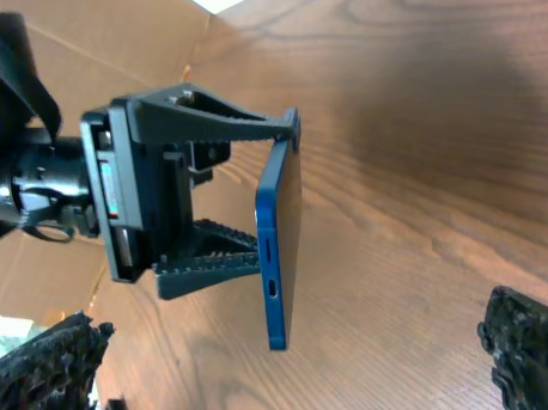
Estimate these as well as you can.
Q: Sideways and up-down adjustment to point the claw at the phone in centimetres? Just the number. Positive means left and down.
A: -0.2, -0.9
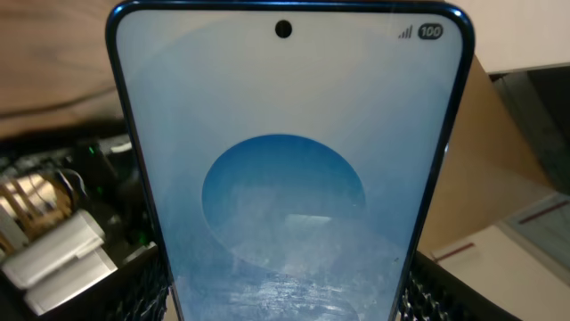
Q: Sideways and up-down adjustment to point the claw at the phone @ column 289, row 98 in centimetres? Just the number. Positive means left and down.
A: -0.2, -5.5
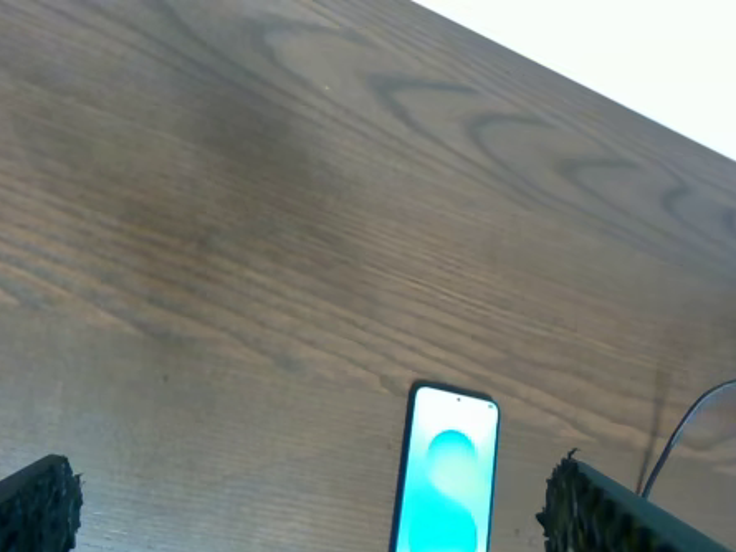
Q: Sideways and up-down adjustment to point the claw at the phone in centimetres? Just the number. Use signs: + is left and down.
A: -8.9, 22.7
